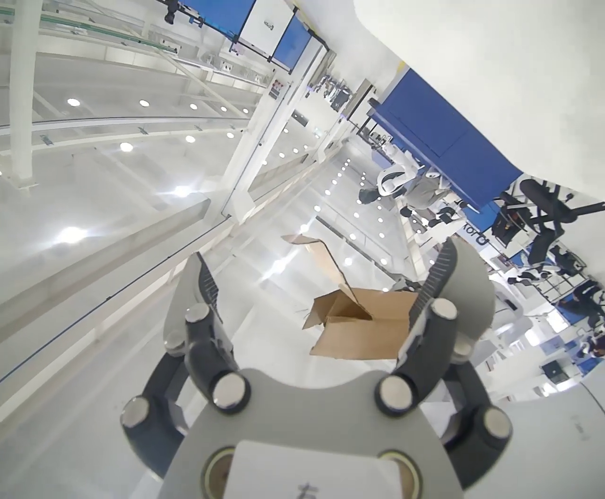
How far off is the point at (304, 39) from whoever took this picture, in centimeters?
469.5
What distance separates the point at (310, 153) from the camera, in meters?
7.445
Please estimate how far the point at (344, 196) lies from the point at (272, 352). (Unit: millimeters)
5222
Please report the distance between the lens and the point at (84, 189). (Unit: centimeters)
321.6
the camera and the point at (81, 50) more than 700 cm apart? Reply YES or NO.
NO
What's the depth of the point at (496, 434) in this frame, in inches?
2.0
